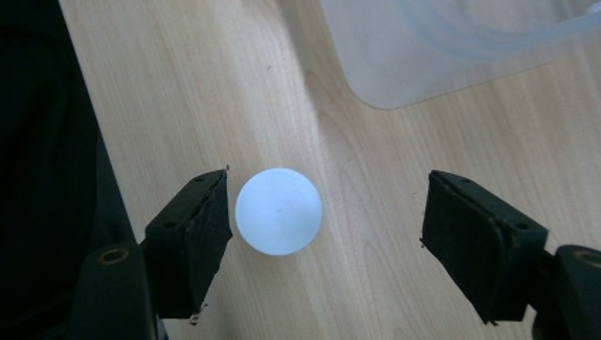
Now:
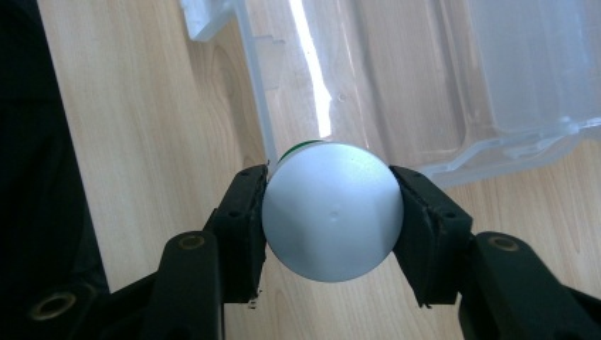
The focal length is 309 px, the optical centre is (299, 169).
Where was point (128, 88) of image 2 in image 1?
out of view
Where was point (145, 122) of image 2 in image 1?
[174, 36]
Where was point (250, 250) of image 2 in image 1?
on the gripper
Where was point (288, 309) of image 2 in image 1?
[382, 266]
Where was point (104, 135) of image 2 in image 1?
[121, 56]
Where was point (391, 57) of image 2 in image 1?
out of view
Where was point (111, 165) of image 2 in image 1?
[133, 93]
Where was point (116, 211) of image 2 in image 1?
[145, 154]
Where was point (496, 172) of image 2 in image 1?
out of view
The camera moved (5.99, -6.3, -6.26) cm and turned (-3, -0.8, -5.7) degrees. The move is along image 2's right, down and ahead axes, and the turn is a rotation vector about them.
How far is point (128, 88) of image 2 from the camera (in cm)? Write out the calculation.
Match in image 1: out of view, so can't triangulate
Estimated depth ≈ 25.2 cm
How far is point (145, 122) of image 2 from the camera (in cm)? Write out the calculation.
Match in image 1: (174, 36)
Lens distortion: small
Without the rotation = (174, 36) rotated by (3, 0.8, 5.7) degrees = (191, 5)
Shift in y = 5 − 122 = -117 px
Pixels from centre = 5 − 169 = -164 px
Depth = (focal length × move down − pixels from centre × move ahead) ÷ shift = (309 × (-6.3) − (-164) × (-6.26)) ÷ (-117) = (-1946.7 − 1026.64) ÷ (-117) = -2973.34 ÷ (-117) = 25.4 cm
